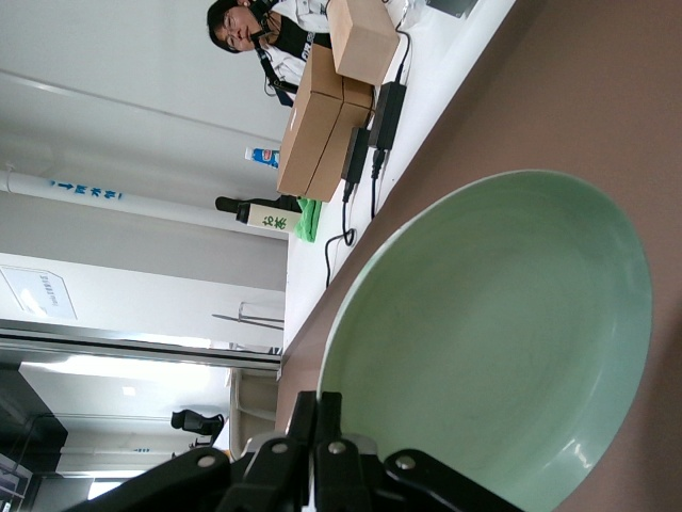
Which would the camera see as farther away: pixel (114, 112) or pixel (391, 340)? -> pixel (114, 112)
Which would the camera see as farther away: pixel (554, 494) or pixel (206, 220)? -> pixel (206, 220)
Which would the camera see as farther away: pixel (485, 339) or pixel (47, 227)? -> pixel (47, 227)
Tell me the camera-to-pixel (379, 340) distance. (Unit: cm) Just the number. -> 17.0
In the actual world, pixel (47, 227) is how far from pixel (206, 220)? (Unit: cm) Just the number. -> 88.7
